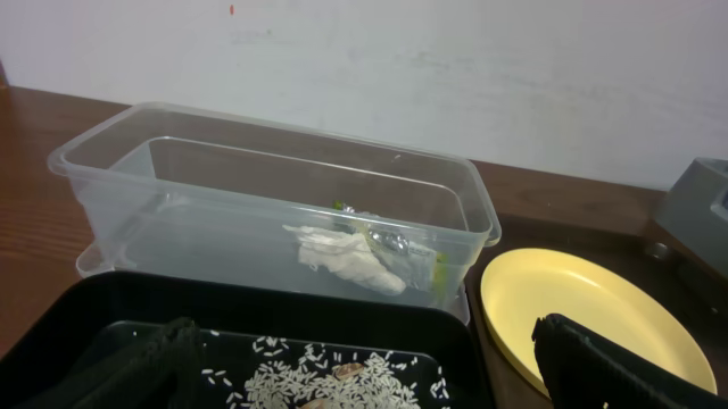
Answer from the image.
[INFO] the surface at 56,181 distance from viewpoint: 390 mm.
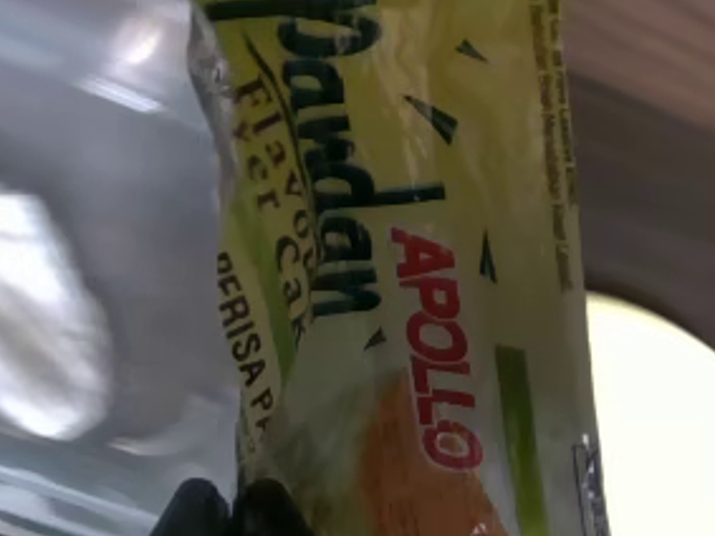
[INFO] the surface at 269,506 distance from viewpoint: 79 mm.
